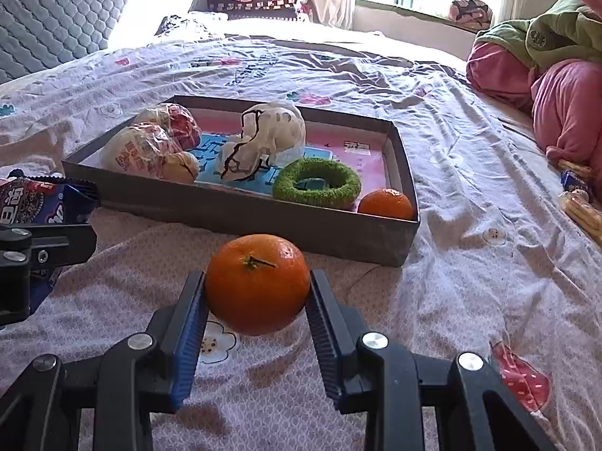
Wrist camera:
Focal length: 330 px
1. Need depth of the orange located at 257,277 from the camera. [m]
Roughly 0.102 m
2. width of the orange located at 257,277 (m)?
Roughly 0.035 m
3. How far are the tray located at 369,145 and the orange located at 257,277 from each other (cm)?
Roughly 32.0 cm
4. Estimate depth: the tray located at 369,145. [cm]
Roughly 37.9 cm
